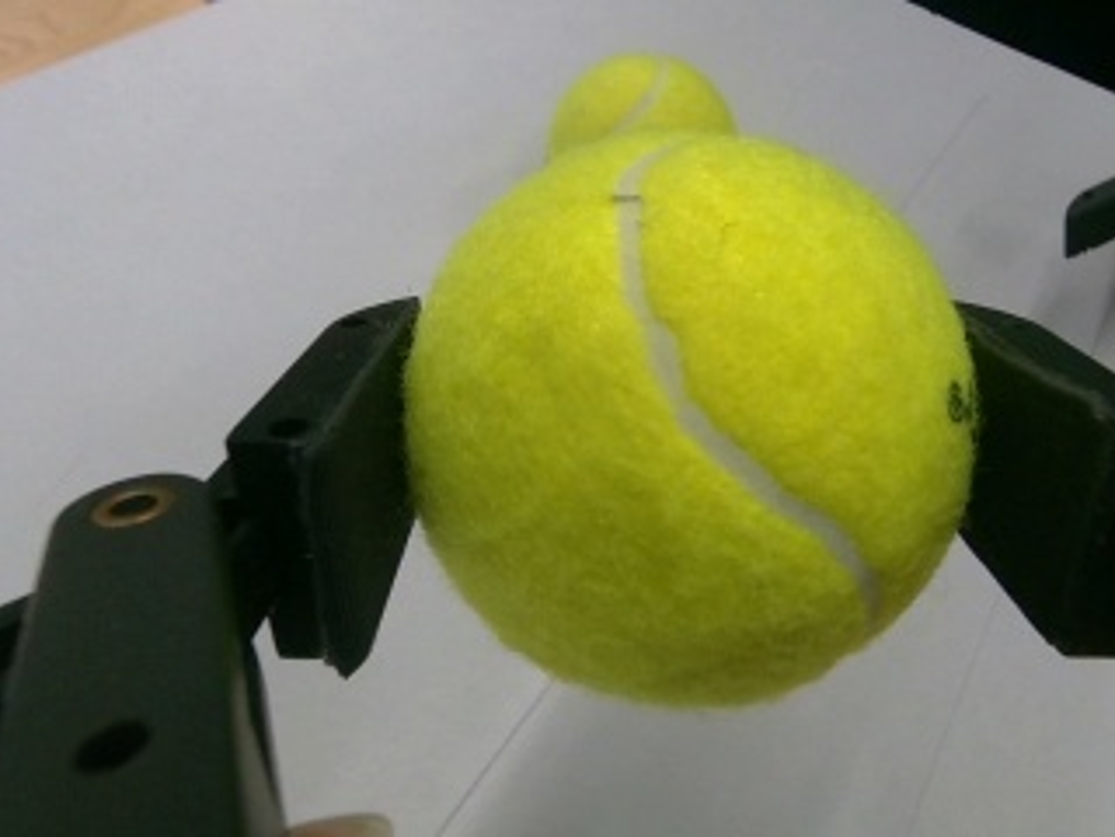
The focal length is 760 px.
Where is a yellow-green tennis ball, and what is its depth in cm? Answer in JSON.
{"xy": [691, 388], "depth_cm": 7.3}
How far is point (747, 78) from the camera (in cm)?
36.6
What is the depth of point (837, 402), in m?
0.075
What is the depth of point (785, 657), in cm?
8.0
